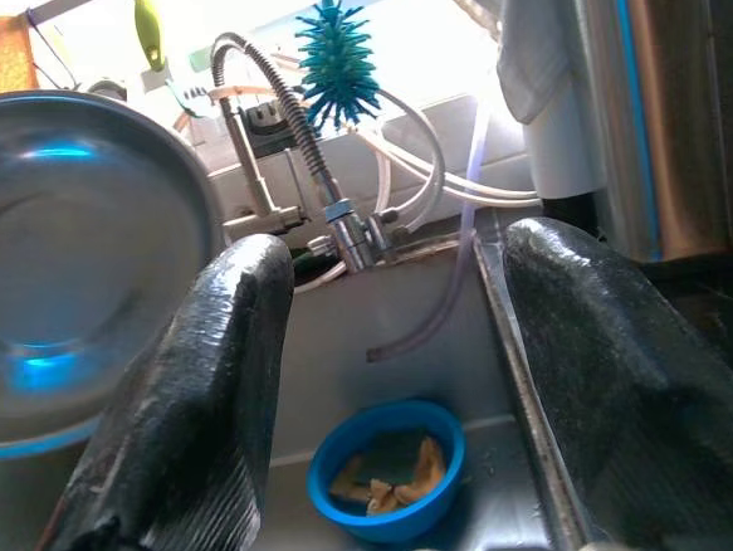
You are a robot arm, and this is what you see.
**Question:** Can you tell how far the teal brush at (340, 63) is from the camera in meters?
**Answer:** around 0.342m

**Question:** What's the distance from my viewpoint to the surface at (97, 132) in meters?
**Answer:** around 0.290m

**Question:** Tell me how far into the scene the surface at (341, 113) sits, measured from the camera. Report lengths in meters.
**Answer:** around 0.355m

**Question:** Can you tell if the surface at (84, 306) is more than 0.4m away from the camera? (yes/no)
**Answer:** no

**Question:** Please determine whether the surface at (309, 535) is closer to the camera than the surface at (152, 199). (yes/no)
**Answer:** no

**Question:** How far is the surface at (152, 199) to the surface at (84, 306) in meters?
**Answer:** around 0.073m

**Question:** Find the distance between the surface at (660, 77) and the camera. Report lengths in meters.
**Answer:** around 0.260m

